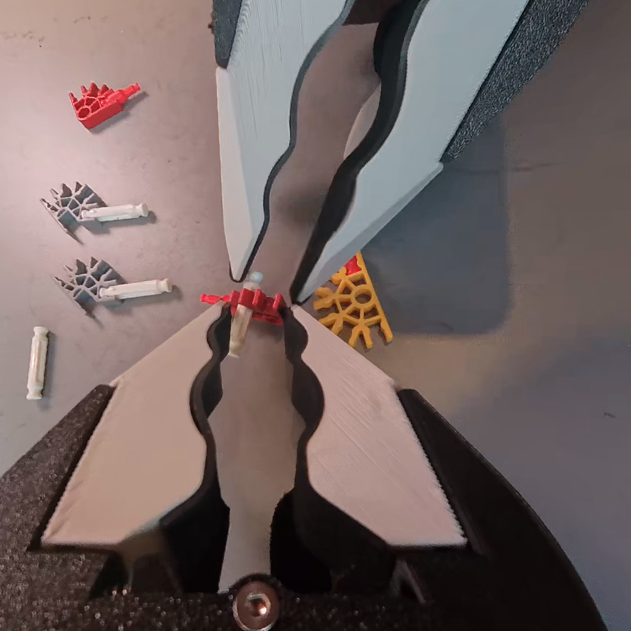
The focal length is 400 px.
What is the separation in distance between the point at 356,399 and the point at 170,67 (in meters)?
0.21

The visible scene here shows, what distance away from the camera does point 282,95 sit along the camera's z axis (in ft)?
0.38

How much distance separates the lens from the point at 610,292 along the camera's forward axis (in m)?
0.15

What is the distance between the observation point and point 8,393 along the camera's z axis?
167 mm

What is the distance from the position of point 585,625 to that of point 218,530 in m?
0.12

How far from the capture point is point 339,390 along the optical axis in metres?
0.10

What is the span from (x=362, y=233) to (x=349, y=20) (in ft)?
0.28

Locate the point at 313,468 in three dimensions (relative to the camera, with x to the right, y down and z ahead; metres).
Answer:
(-0.001, 0.029, 0.074)

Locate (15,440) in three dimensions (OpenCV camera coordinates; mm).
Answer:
(-136, 57, 159)

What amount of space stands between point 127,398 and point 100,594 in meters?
0.04

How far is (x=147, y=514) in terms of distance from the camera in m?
0.06

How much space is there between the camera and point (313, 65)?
204 millimetres

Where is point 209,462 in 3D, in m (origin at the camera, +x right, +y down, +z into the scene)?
(-0.021, 0.028, 0.072)

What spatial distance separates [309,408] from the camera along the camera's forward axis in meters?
0.11

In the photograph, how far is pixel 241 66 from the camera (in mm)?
112

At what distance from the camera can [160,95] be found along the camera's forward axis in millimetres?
212
